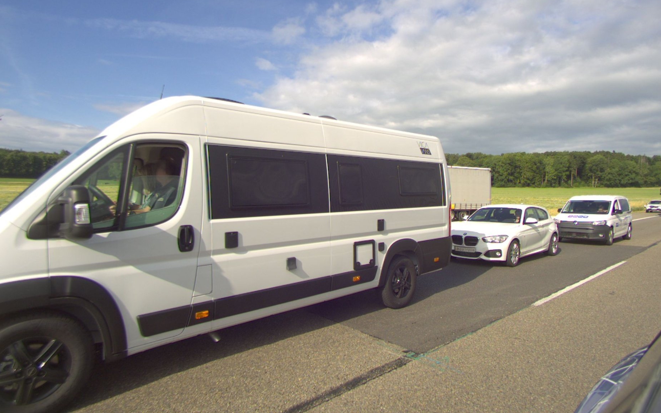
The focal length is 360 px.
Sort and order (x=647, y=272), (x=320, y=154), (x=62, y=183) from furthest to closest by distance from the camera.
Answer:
(x=647, y=272), (x=320, y=154), (x=62, y=183)

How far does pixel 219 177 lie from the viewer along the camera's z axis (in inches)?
128

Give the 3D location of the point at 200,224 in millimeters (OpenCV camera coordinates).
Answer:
(-1147, 155, 3117)

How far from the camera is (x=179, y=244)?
299 centimetres

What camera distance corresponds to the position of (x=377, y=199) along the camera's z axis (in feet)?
15.0

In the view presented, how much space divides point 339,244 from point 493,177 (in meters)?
27.6

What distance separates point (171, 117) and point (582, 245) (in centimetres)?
1366

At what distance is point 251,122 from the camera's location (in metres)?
3.53

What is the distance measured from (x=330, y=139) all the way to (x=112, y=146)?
7.35 ft

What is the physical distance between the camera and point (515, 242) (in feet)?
26.9

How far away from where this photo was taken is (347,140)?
14.3 ft

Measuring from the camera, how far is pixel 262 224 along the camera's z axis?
3.52 meters

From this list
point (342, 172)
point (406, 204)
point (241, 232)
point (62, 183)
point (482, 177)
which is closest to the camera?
point (62, 183)

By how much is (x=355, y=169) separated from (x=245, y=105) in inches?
63.3

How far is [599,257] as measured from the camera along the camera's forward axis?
9517 mm

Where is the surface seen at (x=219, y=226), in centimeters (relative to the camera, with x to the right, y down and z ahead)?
(-101, 18, 324)

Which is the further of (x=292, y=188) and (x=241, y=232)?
(x=292, y=188)

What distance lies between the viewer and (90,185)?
4.18m

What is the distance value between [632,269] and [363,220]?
708 cm

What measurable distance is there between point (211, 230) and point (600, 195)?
15.6 m

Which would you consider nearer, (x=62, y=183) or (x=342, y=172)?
(x=62, y=183)

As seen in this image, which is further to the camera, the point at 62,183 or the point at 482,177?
the point at 482,177

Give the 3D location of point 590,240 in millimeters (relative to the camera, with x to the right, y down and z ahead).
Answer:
(9805, 1242, 13512)
